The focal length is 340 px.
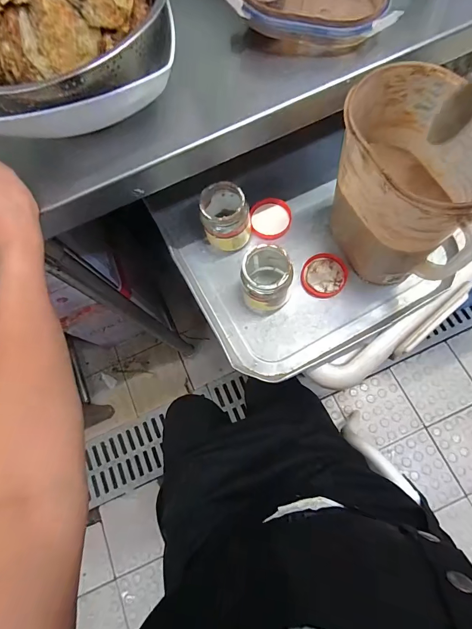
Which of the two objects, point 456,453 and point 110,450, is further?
point 110,450

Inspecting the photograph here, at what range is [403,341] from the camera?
45.5 centimetres

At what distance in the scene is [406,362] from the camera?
104.9 cm

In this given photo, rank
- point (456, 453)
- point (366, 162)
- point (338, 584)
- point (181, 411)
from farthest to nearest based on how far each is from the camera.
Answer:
point (456, 453), point (181, 411), point (366, 162), point (338, 584)

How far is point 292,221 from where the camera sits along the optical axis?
51.4 centimetres

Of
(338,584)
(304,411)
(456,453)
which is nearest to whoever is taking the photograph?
(338,584)

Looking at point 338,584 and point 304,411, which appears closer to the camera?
point 338,584

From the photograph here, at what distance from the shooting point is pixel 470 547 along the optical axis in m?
0.87

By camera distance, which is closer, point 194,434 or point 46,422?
point 46,422

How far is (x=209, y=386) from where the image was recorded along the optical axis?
111.3cm

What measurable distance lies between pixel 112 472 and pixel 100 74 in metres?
1.08

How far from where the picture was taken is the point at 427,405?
1001mm

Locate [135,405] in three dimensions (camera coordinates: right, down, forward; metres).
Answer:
(-0.335, 0.306, 1.127)

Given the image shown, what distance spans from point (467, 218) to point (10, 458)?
411 millimetres

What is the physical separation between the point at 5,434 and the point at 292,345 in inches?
13.08

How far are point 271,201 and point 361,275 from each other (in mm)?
180

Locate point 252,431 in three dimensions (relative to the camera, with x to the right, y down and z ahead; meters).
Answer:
(0.030, 0.209, 0.593)

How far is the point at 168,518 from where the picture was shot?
0.55 m

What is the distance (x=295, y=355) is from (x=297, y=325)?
0.145 feet

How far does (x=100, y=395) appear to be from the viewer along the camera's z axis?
114.4cm

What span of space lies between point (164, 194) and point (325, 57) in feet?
0.90

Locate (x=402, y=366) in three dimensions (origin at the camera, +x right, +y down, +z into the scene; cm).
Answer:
(53.3, 16.9, 104.6)

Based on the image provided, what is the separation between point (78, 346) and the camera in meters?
1.12
